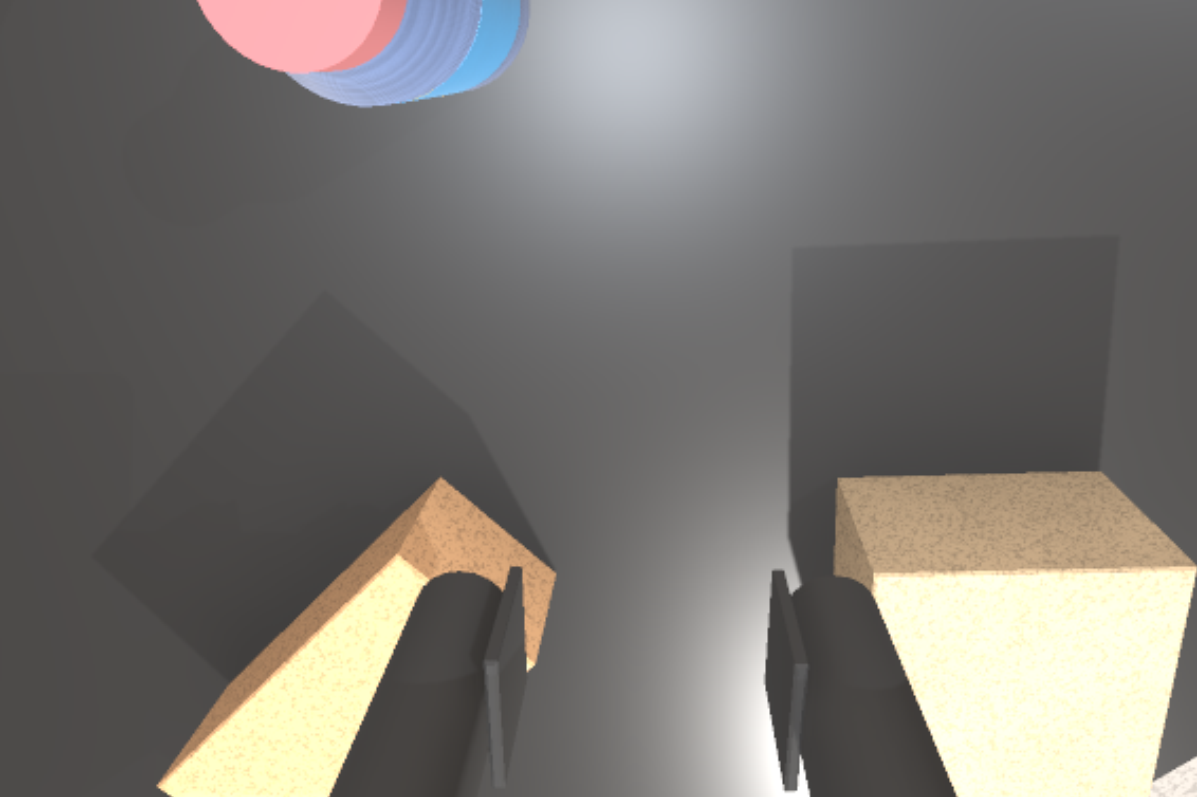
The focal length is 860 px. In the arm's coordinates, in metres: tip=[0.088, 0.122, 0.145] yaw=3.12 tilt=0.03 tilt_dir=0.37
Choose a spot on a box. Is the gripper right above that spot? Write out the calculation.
Box: at (1026, 631)
Going straight down, the gripper lands at: (663, 299)
Gap right in the image ≈ 0.095 m
Gap up in the image ≈ -0.071 m
Image right, in the arm's axes = (cos(yaw), sin(yaw)) = (cos(3.12), sin(3.12)) = (-1.000, 0.022)
Image up, in the arm's axes = (-sin(yaw), cos(yaw)) = (-0.022, -1.000)
Move = gap right * image right + gap up * image up = 0.095 * (-1.000, 0.022) + (-0.071) * (-0.022, -1.000) = (-0.093, 0.073) m
New position = tip + move = (0.088, 0.122) + (-0.093, 0.073) = (-0.005, 0.195) m
Distance to move = sqrt((-0.093)^2 + 0.073^2) = 0.118 m
Lined up (within 0.02 m)? 0.118 >= 0.02, so no
